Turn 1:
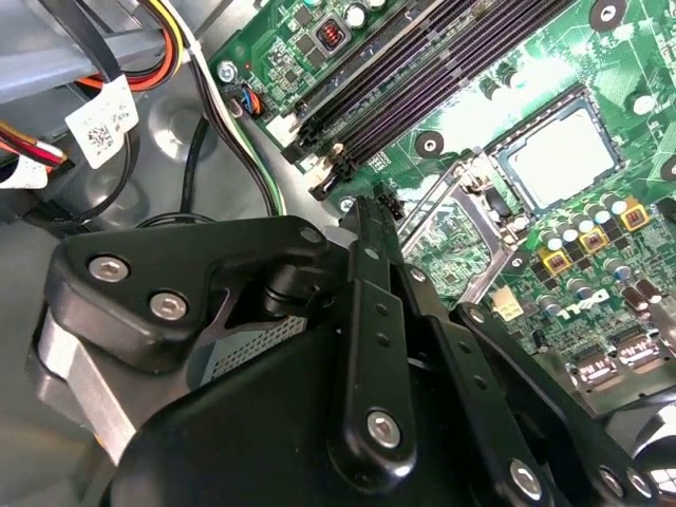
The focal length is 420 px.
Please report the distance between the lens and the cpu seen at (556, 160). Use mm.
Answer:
169mm
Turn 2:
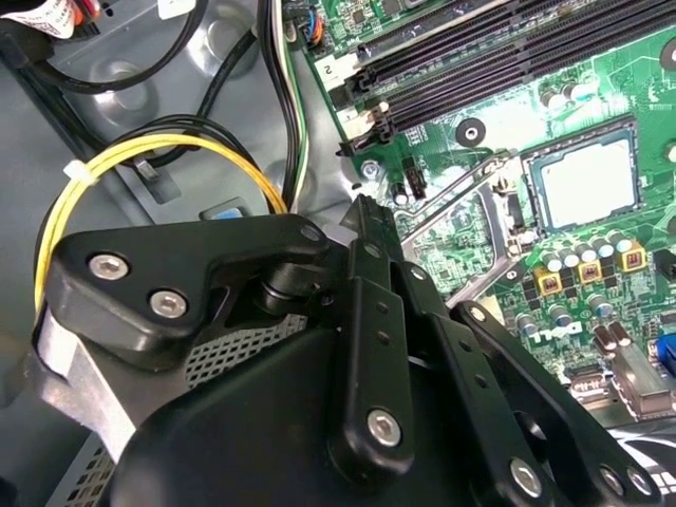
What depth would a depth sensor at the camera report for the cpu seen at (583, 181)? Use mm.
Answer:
171mm
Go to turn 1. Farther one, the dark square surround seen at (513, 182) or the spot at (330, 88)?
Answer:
The dark square surround seen at (513, 182)
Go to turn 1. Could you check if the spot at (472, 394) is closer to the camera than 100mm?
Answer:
Yes
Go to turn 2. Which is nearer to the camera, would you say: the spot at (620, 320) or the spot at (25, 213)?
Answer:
The spot at (25, 213)
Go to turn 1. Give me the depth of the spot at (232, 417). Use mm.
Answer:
61mm
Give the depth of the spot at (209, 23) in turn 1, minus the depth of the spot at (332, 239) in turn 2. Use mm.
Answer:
32mm
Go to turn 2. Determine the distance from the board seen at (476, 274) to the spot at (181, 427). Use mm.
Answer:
176mm
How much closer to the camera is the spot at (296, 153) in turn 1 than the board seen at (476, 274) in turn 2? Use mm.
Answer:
49mm
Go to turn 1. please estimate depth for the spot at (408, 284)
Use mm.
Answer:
119mm
